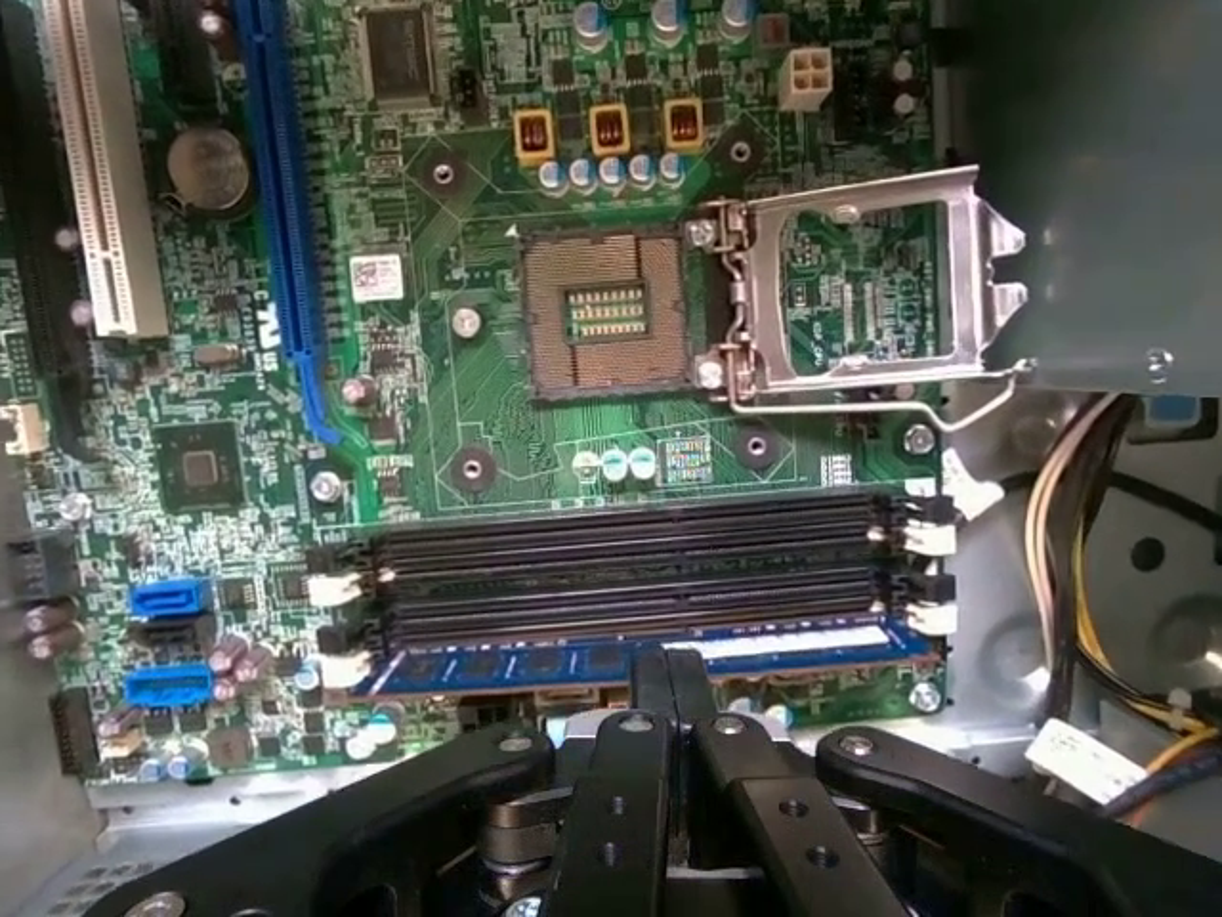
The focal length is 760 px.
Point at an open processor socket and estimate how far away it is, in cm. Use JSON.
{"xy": [602, 316], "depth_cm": 19.4}
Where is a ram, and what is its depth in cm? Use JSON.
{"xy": [501, 669], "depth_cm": 18.5}
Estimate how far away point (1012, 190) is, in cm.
17.2
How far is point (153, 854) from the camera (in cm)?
21.1
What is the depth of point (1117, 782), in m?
0.182
